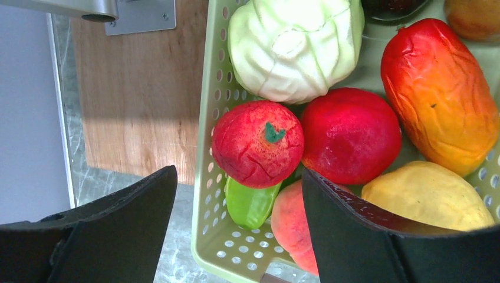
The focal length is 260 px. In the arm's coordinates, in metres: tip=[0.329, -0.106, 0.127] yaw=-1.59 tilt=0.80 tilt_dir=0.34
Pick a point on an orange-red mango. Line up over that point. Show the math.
Orange-red mango: at (439, 94)
Where the gripper would land: (245, 168)
Error right in the image ≈ 0.113 m
Error up in the image ≈ 0.047 m
Image right, in the arm's axes = (cos(yaw), sin(yaw)) = (cos(-1.59), sin(-1.59)) = (-0.019, -1.000)
Image up, in the arm's axes = (-sin(yaw), cos(yaw)) = (1.000, -0.019)
Move = error right * image right + error up * image up = 0.113 * (-0.019, -1.000) + 0.047 * (1.000, -0.019) = (0.045, -0.114) m
New position = tip + move = (0.329, -0.106) + (0.045, -0.114) = (0.374, -0.220) m
Distance to move = sqrt(0.045^2 + (-0.114)^2) = 0.123 m
Lined up to begin with (within 0.02 m)? 0.123 >= 0.02, so no
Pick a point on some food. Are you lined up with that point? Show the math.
Food: at (257, 143)
Where the gripper would land: (245, 168)
Error right in the image ≈ 0.008 m
Error up in the image ≈ 0.016 m
Image right, in the arm's axes = (cos(yaw), sin(yaw)) = (cos(-1.59), sin(-1.59)) = (-0.019, -1.000)
Image up, in the arm's axes = (-sin(yaw), cos(yaw)) = (1.000, -0.019)
Move = error right * image right + error up * image up = 0.008 * (-0.019, -1.000) + 0.016 * (1.000, -0.019) = (0.016, -0.008) m
New position = tip + move = (0.329, -0.106) + (0.016, -0.008) = (0.345, -0.114) m
Distance to move = sqrt(0.016^2 + (-0.008)^2) = 0.018 m
Lined up (within 0.02 m)? 0.018 < 0.02, so yes
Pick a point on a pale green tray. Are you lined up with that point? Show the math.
Pale green tray: at (203, 177)
Where the gripper would land: (245, 168)
Error right in the image ≈ -0.047 m
Error up in the image ≈ -0.018 m
Image right, in the arm's axes = (cos(yaw), sin(yaw)) = (cos(-1.59), sin(-1.59)) = (-0.019, -1.000)
Image up, in the arm's axes = (-sin(yaw), cos(yaw)) = (1.000, -0.019)
Move = error right * image right + error up * image up = -0.047 * (-0.019, -1.000) + (-0.018) * (1.000, -0.019) = (-0.017, 0.047) m
New position = tip + move = (0.329, -0.106) + (-0.017, 0.047) = (0.312, -0.059) m
Distance to move = sqrt((-0.017)^2 + 0.047^2) = 0.050 m
Lined up (within 0.02 m)? 0.050 >= 0.02, so no
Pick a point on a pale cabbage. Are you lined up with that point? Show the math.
Pale cabbage: at (295, 44)
Where the gripper would land: (245, 168)
Error right in the image ≈ 0.029 m
Error up in the image ≈ 0.073 m
Image right, in the arm's axes = (cos(yaw), sin(yaw)) = (cos(-1.59), sin(-1.59)) = (-0.019, -1.000)
Image up, in the arm's axes = (-sin(yaw), cos(yaw)) = (1.000, -0.019)
Move = error right * image right + error up * image up = 0.029 * (-0.019, -1.000) + 0.073 * (1.000, -0.019) = (0.072, -0.030) m
New position = tip + move = (0.329, -0.106) + (0.072, -0.030) = (0.401, -0.136) m
Distance to move = sqrt(0.072^2 + (-0.030)^2) = 0.078 m
Lined up (within 0.02 m)? 0.078 >= 0.02, so no
